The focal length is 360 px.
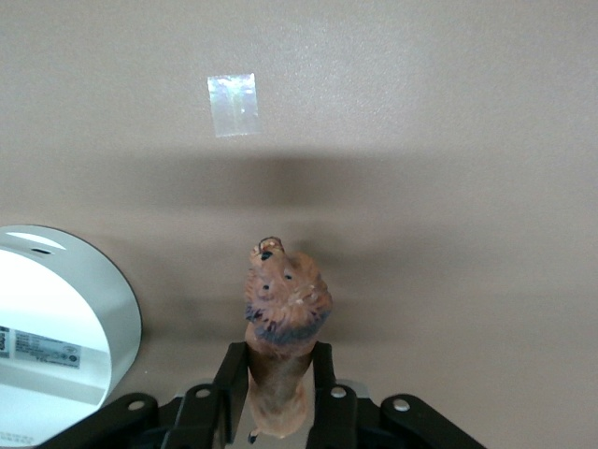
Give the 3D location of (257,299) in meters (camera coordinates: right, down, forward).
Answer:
(-0.016, 0.026, 0.132)

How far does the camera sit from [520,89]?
0.184 meters

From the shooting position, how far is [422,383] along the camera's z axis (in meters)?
0.231

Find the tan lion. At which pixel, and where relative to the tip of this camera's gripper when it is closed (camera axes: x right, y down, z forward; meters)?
(281,314), offset (0.003, -0.032, -0.036)

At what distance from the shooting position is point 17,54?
179mm

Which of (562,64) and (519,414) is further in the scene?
(519,414)

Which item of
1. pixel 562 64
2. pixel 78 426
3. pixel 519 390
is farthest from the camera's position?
pixel 519 390

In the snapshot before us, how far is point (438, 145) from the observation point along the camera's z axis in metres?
0.192

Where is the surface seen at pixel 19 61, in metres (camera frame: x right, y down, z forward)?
(-0.142, -0.084, 0.180)

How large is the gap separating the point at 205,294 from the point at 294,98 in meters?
0.122

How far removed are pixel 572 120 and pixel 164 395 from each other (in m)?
0.287

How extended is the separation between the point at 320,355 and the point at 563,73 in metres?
0.184

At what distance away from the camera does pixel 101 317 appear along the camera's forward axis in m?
0.182

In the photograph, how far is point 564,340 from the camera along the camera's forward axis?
8.78 inches

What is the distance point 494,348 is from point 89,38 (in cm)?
28.6

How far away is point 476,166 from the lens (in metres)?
0.195

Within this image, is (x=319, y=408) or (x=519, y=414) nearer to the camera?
(x=319, y=408)

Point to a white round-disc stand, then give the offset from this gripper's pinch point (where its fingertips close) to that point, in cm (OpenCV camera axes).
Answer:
(56, 323), offset (-11.3, -1.5, 1.6)

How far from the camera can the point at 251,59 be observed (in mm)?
180
